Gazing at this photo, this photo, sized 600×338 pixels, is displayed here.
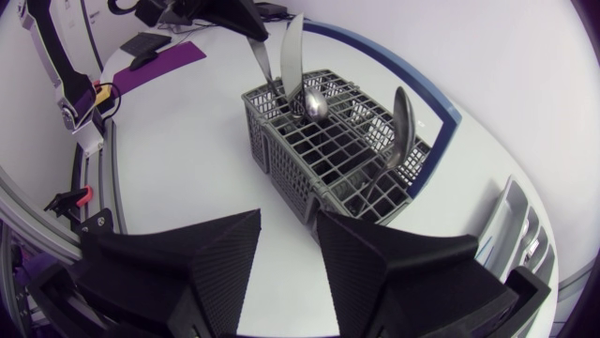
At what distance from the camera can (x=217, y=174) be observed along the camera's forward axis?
1.065ft

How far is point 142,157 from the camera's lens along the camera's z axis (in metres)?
0.34

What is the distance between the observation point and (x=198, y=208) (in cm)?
28.5

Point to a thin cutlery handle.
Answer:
[265,64]

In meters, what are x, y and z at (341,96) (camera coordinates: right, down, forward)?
(0.067, -0.083, 0.270)

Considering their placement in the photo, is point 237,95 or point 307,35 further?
point 307,35

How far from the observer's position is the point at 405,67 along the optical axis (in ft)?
0.45

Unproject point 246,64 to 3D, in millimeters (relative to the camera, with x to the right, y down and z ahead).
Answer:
(-129, -269, 560)

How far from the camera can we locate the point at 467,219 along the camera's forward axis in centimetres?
28.0

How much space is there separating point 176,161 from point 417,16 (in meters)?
0.79

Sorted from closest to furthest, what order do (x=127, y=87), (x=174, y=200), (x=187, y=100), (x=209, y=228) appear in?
(x=209, y=228)
(x=174, y=200)
(x=187, y=100)
(x=127, y=87)

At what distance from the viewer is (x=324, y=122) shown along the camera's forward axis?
233 millimetres

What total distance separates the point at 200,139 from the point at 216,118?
6.0 centimetres

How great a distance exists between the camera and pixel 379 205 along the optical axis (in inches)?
6.99

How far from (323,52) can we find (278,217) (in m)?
0.57

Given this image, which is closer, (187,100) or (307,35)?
(187,100)

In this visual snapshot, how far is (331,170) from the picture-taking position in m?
0.20

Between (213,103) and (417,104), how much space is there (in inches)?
20.14
